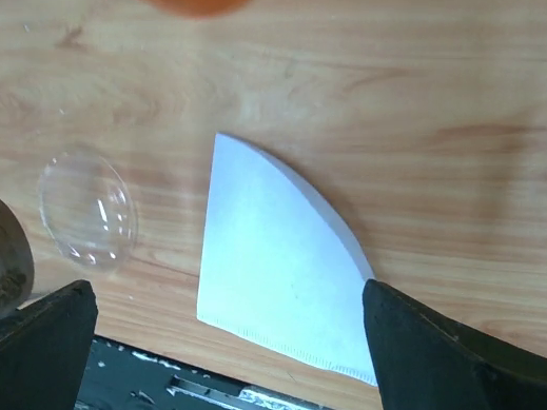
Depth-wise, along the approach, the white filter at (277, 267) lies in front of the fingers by 6 cm.
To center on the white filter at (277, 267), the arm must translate right.
